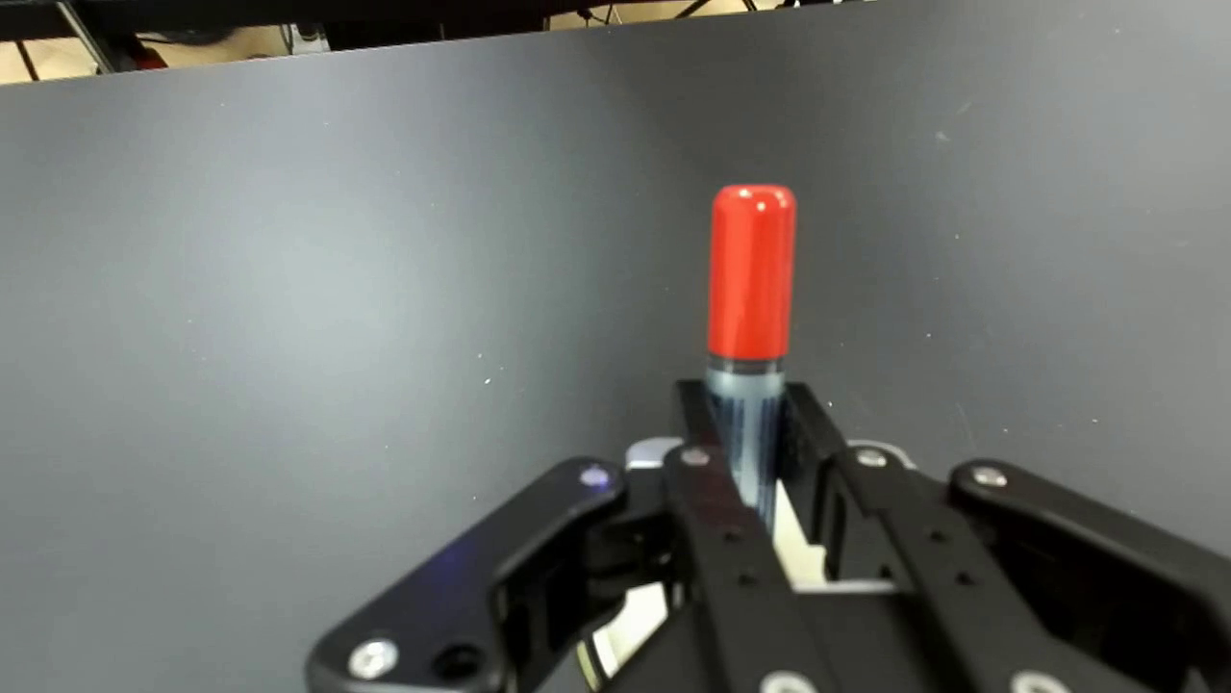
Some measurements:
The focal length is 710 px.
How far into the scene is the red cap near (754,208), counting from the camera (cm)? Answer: 15.0
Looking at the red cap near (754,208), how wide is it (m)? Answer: 0.018
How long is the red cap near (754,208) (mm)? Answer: 38
